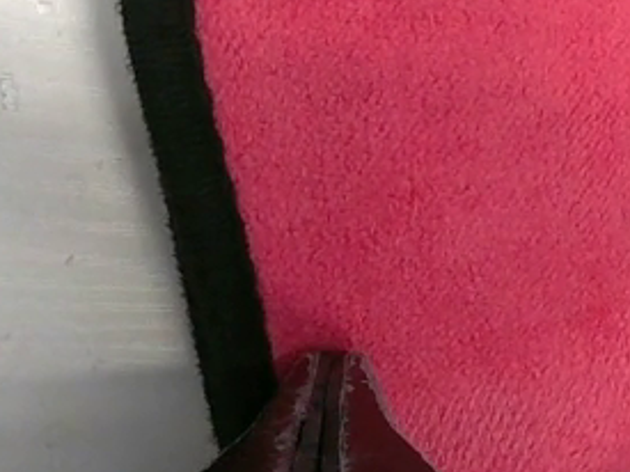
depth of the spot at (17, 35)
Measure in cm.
Estimated at 12.7 centimeters.
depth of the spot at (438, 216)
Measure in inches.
5.9 inches from the camera.
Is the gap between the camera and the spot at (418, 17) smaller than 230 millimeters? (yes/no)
Yes.
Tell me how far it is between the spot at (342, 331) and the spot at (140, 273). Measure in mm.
That's roughly 34 millimeters.
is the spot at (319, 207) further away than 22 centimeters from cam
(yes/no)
No.
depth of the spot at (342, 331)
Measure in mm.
Roughly 149 millimeters from the viewpoint.
